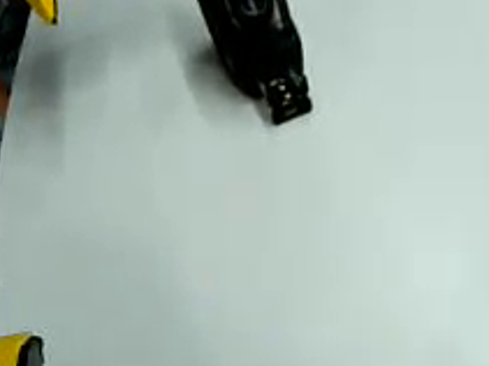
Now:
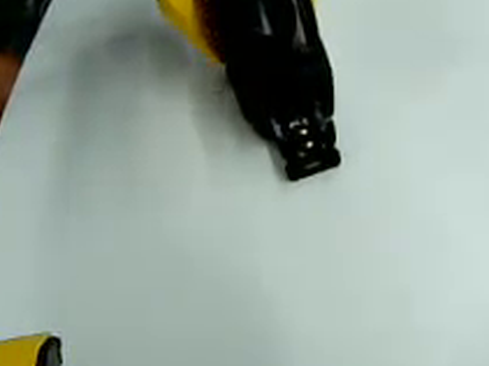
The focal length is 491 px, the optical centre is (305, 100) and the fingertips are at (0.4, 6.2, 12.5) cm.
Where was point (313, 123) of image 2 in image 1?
[289, 81]
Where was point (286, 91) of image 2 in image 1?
[268, 60]
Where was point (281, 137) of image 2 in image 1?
[266, 93]
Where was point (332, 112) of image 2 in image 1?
[303, 71]
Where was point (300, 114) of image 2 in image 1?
[278, 75]
